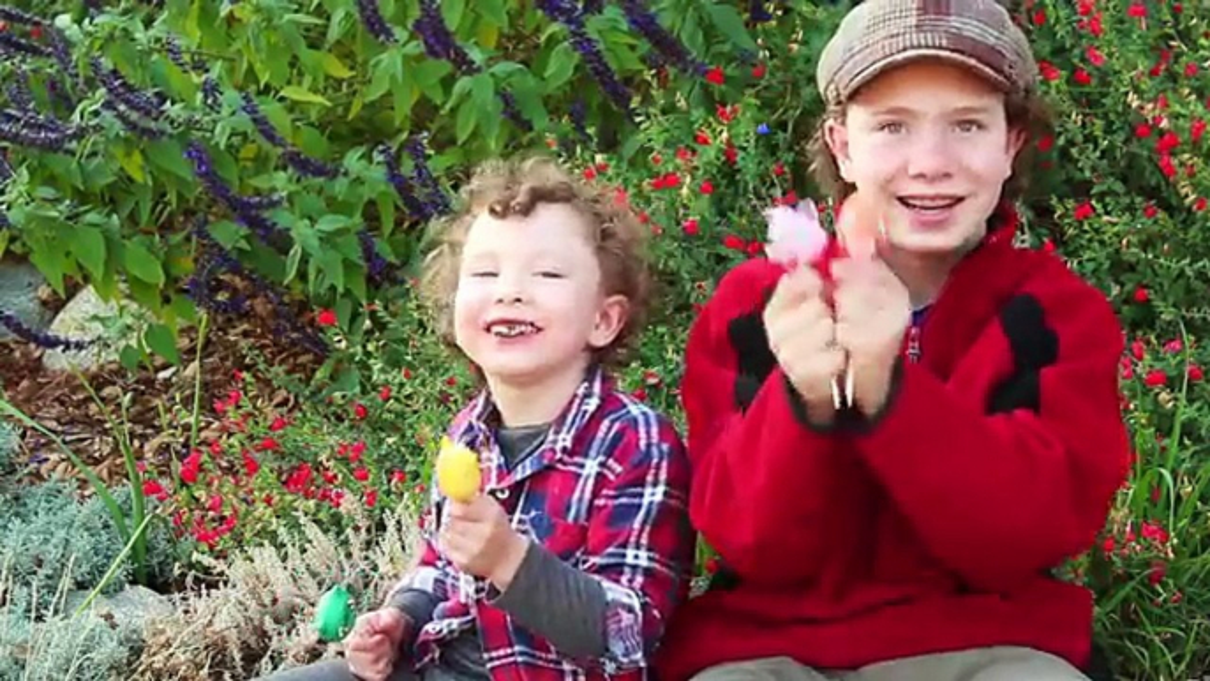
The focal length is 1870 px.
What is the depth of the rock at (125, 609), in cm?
384.2
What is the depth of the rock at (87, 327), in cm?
534.8
